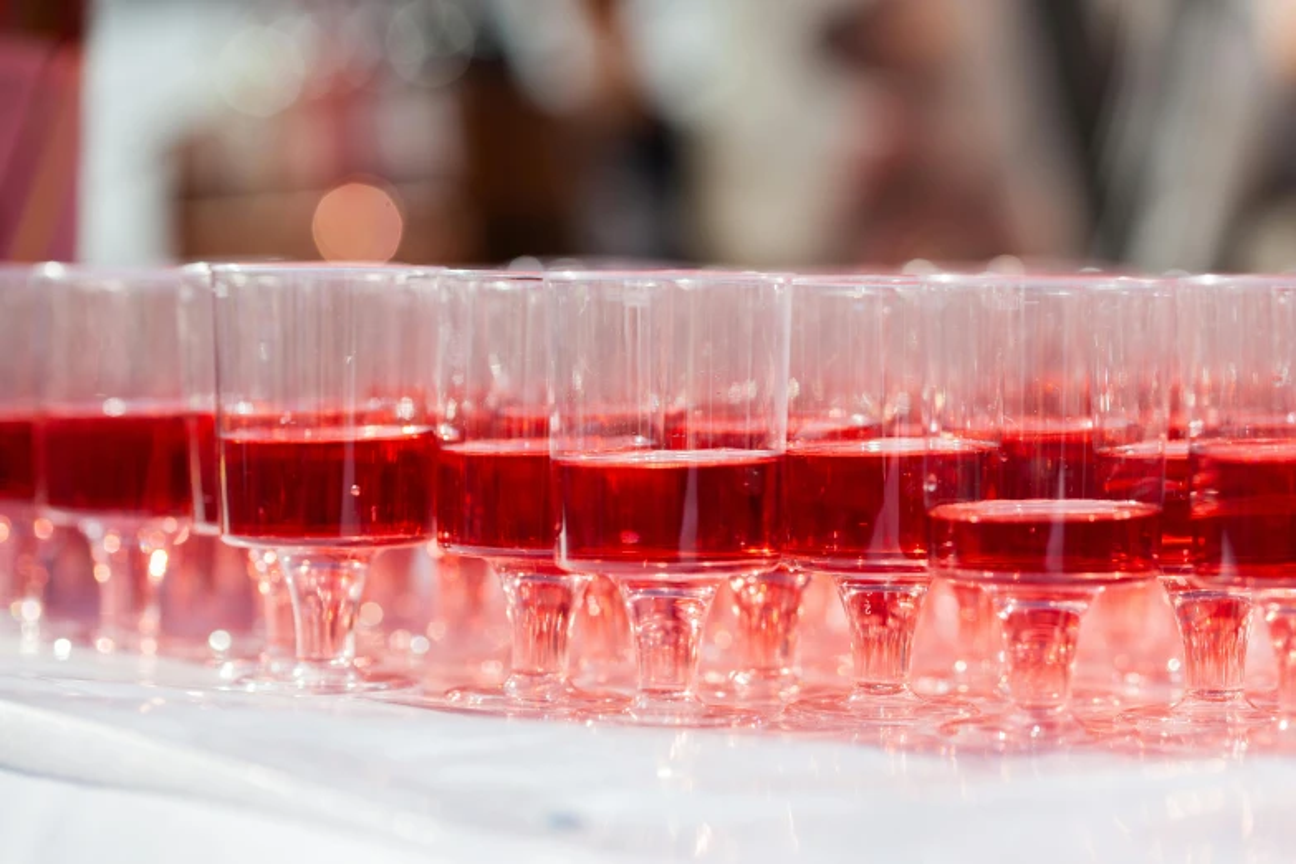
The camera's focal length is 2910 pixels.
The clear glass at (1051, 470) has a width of 5.5 centimetres.
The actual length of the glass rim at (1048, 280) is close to 6.1 centimetres.
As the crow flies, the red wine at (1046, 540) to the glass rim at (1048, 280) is 6.6 centimetres.
